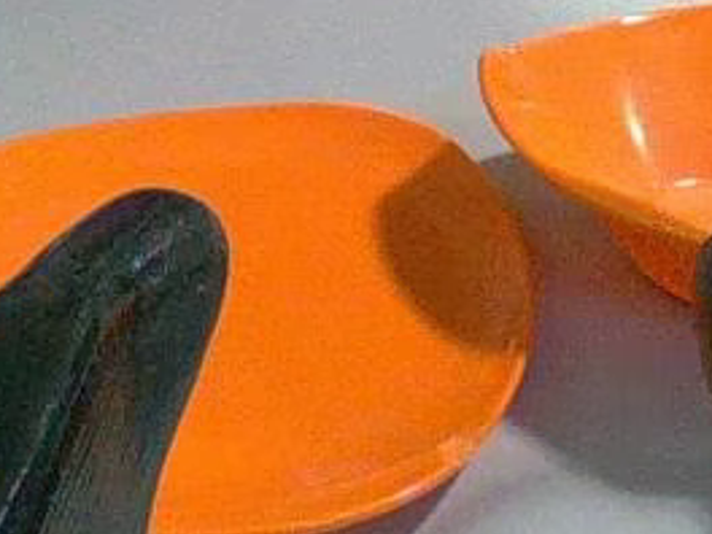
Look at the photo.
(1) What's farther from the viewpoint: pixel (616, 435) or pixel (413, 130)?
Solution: That would be pixel (413, 130).
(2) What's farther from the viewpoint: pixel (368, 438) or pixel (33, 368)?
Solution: That would be pixel (368, 438).
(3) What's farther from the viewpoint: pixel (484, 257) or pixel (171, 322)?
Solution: That would be pixel (484, 257).
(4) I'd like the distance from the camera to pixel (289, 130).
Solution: Close to 42.9 cm.
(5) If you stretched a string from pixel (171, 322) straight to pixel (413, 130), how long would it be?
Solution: Straight line: 33.5 cm.
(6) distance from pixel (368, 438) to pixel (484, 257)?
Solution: About 8.9 cm, straight-line.
